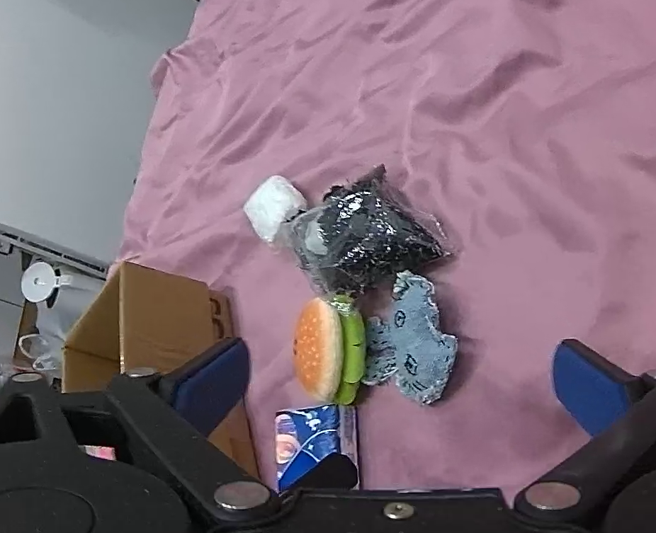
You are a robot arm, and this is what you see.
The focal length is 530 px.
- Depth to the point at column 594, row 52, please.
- 22.7 cm.
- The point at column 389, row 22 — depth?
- 35.6 cm.
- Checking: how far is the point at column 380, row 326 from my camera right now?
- 28.6 cm.
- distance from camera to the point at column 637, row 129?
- 20.3 cm.
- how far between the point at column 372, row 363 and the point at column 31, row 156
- 136.9 cm.
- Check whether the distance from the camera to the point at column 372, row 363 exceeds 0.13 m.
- Yes.
